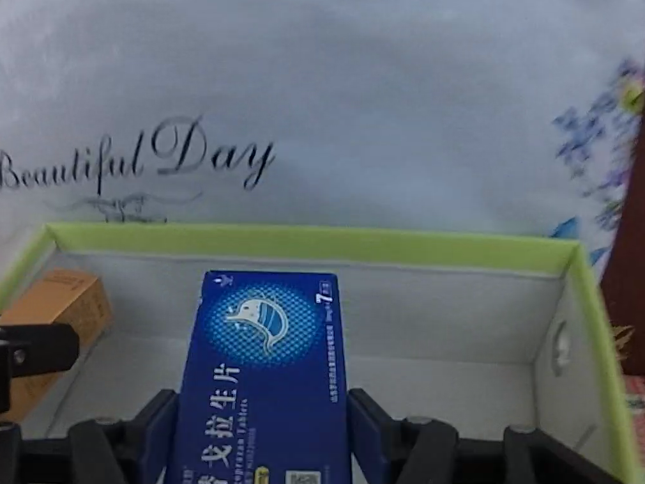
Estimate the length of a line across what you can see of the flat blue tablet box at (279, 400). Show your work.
Actual span ≈ 4.8 cm
Opposite edges: (178, 397), (347, 402)
Apparent span = √((347 - 178)² + (402 - 397)²) = 169 px
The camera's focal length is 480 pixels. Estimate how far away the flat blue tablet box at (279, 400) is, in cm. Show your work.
Distance from the camera = focal length · actual span / apparent span = 480 · 4.8 / 169 = 13.6 cm
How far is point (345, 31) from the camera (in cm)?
15.0
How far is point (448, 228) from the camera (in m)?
0.193
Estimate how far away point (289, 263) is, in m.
0.221
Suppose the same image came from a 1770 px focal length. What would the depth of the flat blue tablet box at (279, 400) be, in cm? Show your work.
Distance from the camera = focal length · actual span / apparent span = 1770 · 4.8 / 169 = 50.3 cm
